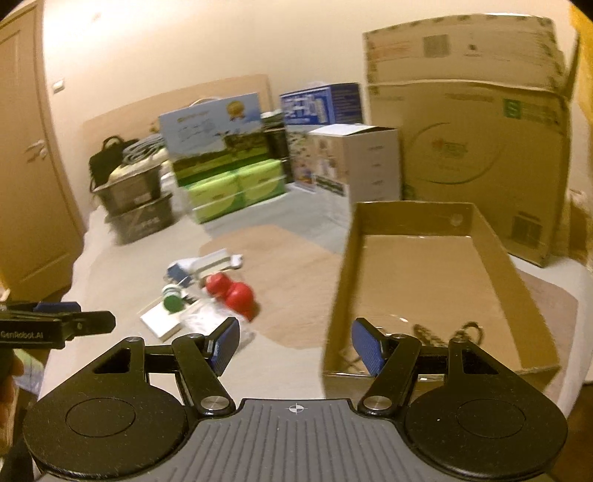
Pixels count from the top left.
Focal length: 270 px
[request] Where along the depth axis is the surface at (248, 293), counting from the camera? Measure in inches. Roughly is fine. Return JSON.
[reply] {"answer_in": 14}
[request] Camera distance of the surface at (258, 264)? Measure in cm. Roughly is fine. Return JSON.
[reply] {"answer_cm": 47}
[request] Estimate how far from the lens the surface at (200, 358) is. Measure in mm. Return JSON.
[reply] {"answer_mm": 78}
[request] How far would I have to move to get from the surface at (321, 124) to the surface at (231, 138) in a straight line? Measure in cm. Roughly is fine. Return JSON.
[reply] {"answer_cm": 25}
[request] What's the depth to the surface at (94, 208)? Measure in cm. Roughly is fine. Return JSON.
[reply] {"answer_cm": 125}
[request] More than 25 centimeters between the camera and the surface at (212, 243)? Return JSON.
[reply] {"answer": true}
